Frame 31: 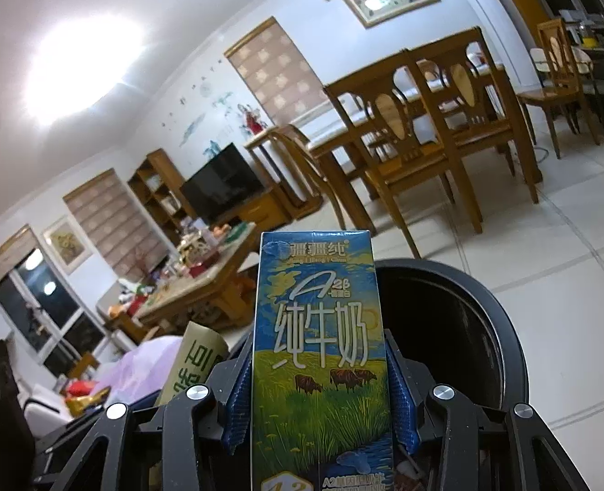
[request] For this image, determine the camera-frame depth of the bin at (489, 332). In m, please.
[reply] 0.14 m
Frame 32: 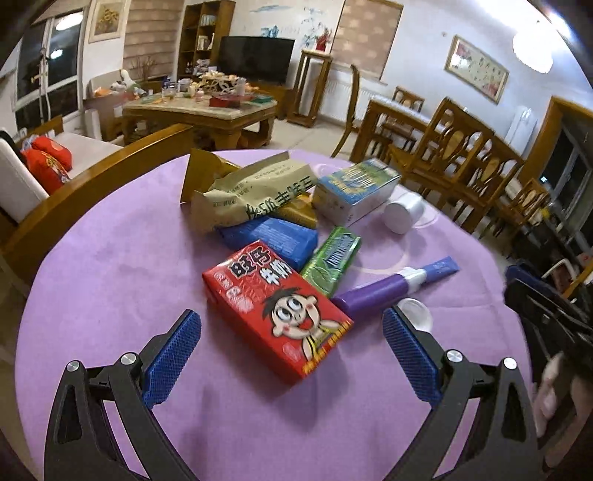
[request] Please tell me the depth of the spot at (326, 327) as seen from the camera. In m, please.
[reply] 0.12 m
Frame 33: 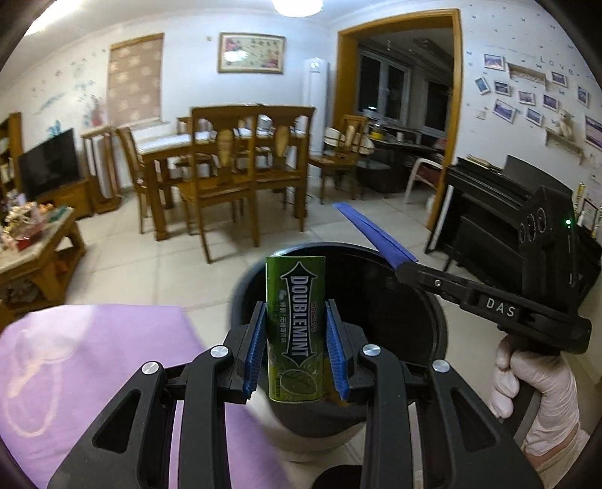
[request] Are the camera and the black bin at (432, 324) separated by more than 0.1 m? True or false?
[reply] True
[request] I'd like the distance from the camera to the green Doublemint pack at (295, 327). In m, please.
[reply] 0.11 m
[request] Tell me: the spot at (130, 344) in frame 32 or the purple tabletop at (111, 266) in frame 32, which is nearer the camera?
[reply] The spot at (130, 344) in frame 32
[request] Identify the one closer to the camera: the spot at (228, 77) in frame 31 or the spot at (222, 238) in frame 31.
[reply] The spot at (222, 238) in frame 31
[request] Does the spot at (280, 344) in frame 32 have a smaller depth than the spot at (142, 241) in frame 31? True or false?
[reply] True
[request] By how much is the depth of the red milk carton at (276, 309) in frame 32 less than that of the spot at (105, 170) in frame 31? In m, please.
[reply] 3.53 m
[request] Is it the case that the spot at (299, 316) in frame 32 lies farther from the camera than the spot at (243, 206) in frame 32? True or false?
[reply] False
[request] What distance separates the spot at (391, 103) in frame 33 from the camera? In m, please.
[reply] 3.61 m
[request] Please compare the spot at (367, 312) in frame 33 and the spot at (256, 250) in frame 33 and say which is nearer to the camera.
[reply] The spot at (367, 312) in frame 33
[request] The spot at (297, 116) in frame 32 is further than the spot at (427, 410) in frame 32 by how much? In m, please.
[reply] 2.63 m
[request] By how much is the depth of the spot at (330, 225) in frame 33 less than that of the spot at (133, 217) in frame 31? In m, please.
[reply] 1.87 m
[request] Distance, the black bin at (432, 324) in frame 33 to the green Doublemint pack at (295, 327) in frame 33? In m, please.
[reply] 0.23 m
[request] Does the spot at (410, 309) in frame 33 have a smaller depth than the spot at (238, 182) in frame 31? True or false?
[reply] True
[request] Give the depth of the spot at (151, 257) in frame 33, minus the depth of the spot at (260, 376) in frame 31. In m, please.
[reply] 1.37 m
